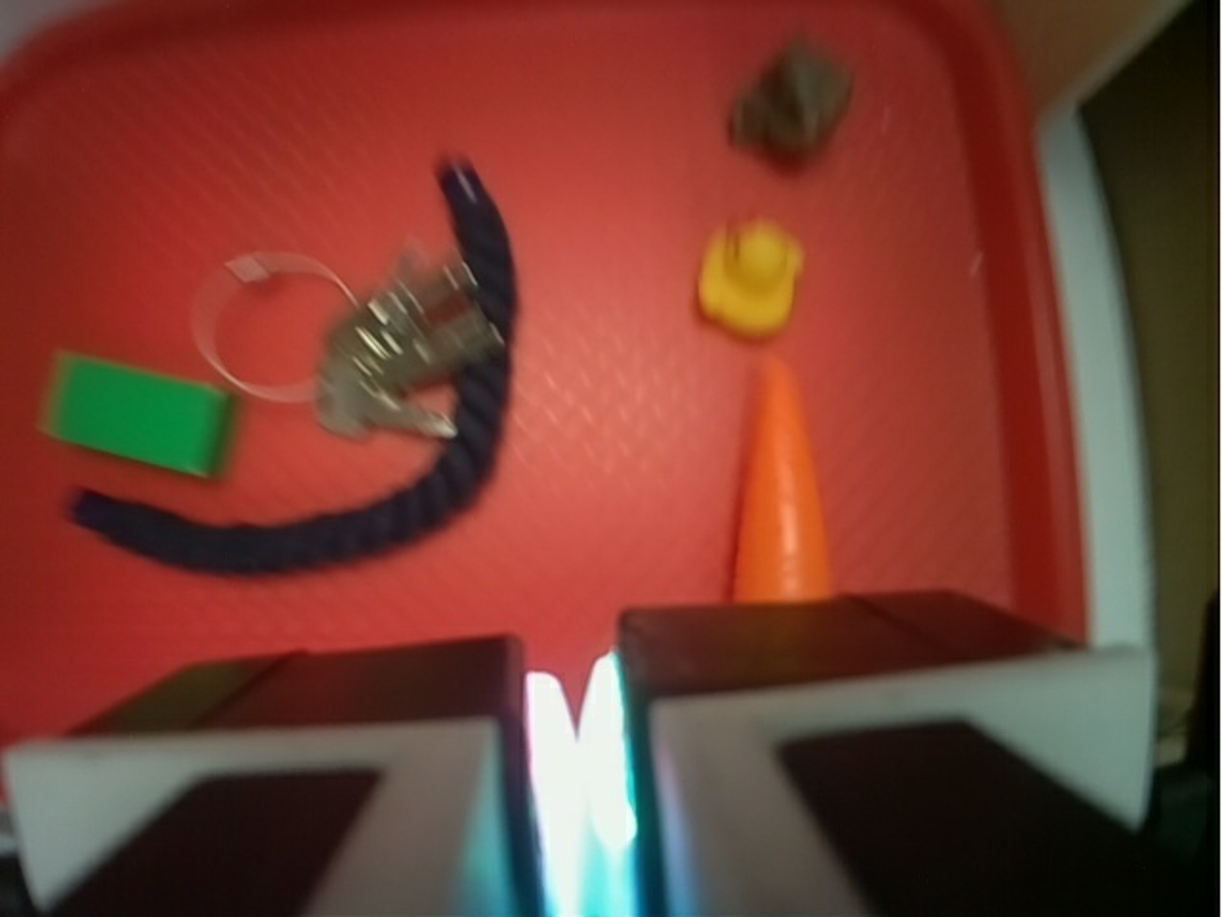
**Roughly how far is the red tray at (188, 134) from the green block at (117, 409) in the actual scene?**
roughly 10.4 cm

**how wide the green block at (117, 409) is?**
roughly 2.9 cm

**distance from camera to the yellow rubber duck at (753, 258)?**
roughly 19.3 cm

**Depth reading at the green block at (117, 409)?**
roughly 20.3 cm

